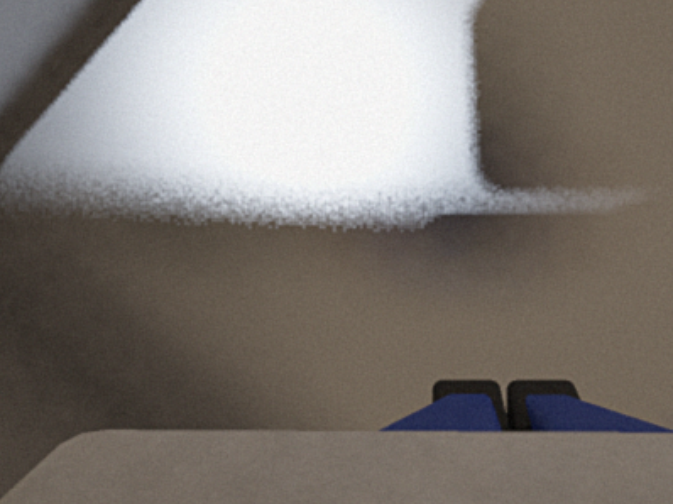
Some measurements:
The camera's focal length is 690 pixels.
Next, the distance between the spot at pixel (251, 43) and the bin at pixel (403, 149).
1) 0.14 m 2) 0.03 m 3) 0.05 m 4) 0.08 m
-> 3
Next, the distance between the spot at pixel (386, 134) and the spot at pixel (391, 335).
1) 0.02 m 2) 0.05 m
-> 2
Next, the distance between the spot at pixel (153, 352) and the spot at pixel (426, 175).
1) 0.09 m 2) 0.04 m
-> 1
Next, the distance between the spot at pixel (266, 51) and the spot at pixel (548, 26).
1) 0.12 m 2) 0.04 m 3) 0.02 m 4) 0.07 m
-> 4
